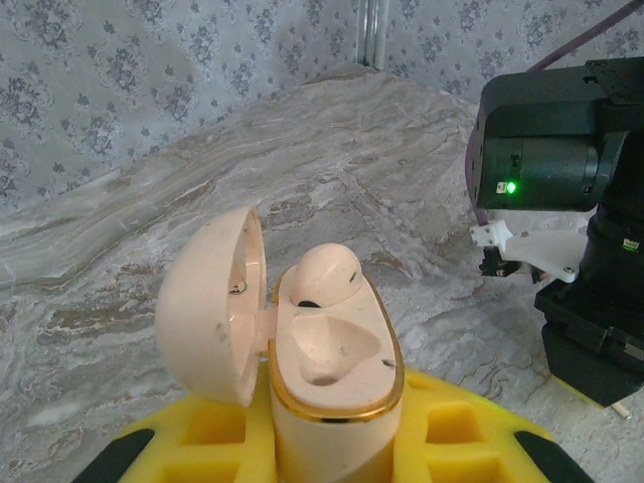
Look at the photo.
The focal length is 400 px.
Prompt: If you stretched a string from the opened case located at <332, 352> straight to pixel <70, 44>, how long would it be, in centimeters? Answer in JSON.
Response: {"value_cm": 49.7}

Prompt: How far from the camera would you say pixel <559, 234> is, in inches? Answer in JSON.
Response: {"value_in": 9.9}

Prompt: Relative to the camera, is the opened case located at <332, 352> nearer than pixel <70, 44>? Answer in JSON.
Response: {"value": true}

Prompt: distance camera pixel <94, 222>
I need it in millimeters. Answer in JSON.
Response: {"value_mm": 418}

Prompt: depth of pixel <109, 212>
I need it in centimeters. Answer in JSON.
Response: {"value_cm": 42.9}

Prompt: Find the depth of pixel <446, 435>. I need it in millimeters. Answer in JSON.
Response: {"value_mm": 68}

